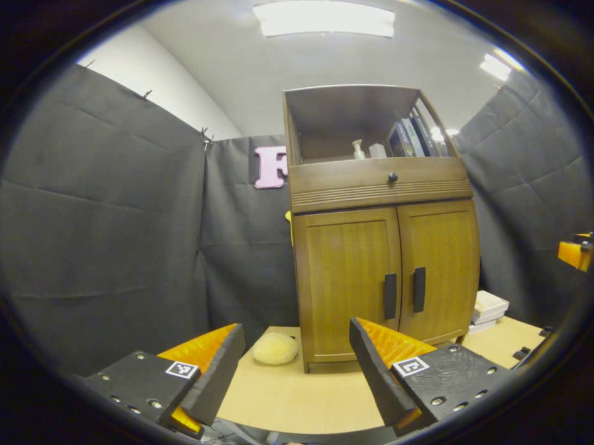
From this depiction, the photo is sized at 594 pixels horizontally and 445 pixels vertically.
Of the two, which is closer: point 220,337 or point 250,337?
point 220,337

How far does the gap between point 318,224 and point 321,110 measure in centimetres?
64.3

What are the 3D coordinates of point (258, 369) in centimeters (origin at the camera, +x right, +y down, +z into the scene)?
(-12.6, 55.2, 48.7)

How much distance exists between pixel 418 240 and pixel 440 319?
26.2 centimetres

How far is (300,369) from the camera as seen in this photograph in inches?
19.19

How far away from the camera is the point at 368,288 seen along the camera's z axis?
432 millimetres

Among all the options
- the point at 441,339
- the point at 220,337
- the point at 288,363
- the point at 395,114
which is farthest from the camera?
the point at 395,114

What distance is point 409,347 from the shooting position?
0.290ft

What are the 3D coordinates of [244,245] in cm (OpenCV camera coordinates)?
(-25.6, 12.4, 94.5)

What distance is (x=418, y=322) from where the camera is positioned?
391mm

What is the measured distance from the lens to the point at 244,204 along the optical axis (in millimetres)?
975

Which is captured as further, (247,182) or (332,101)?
(247,182)

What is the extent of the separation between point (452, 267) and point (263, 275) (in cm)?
79.1

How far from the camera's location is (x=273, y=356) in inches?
20.58

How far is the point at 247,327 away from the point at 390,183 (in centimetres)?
97.5

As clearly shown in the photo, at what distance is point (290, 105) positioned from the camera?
0.73m

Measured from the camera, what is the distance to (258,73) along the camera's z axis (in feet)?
3.97

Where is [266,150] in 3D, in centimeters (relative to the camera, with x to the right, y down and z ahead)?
(-16.2, -44.4, 101.6)

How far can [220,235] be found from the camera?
0.95 metres

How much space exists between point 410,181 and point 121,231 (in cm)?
90.6

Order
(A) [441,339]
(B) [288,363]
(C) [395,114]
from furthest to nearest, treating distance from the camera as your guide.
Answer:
(C) [395,114], (B) [288,363], (A) [441,339]

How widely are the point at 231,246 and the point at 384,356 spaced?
93.7 cm

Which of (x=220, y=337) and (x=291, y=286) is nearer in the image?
(x=220, y=337)
